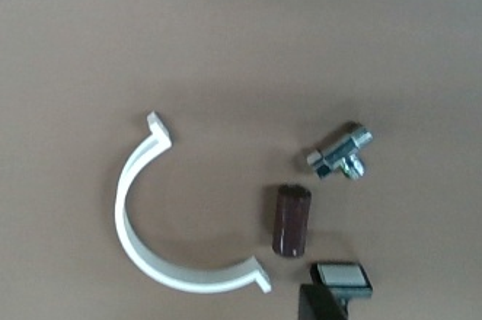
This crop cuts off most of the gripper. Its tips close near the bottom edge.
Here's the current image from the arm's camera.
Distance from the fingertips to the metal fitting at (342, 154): 14.2 in.
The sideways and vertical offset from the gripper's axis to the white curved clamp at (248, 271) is 3.3 in to the right and 5.0 in down.
